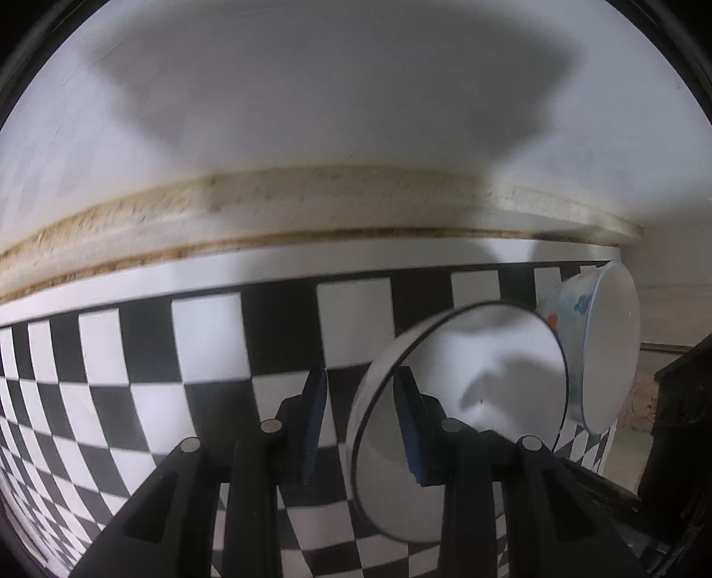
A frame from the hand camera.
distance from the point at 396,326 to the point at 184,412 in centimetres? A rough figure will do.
~13cm
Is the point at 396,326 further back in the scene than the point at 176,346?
yep
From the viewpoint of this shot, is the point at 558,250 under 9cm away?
nope
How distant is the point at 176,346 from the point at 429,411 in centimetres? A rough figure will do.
~12cm
